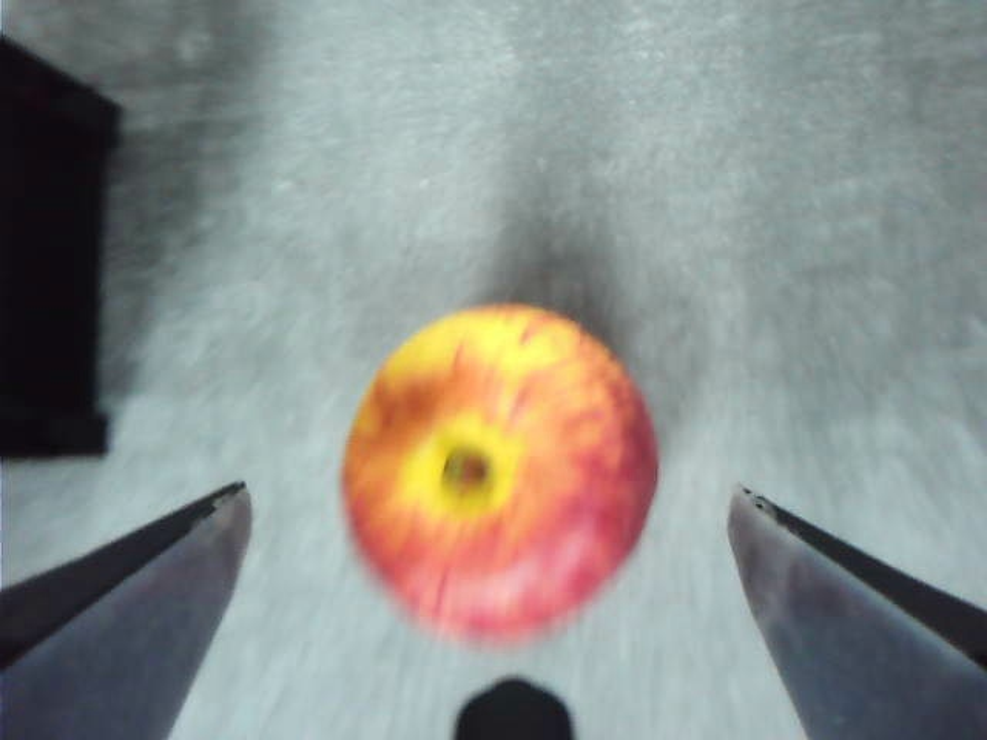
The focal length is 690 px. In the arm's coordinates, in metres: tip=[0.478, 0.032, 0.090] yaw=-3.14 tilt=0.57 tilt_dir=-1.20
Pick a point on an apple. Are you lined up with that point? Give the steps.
Apple: at (501, 466)
Going straight down, the gripper lands at: (512, 500)
Error right in the image ≈ -0.003 m
Error up in the image ≈ 0.006 m
Image right, in the arm's axes = (cos(yaw), sin(yaw)) = (cos(-3.14), sin(-3.14)) = (-1.000, -0.002)
Image up, in the arm's axes = (-sin(yaw), cos(yaw)) = (0.002, -1.000)
Move = error right · image right + error up · image up = -0.003 · (-1.000, -0.002) + 0.006 · (0.002, -1.000) = (0.003, -0.006) m
Target = tip + move = (0.478, 0.032) + (0.003, -0.006) = (0.481, 0.026) m
Distance to move = √(0.003² + (-0.006)²) = 0.007 m
Lined up (within 0.02 m)? 0.007 < 0.02, so yes
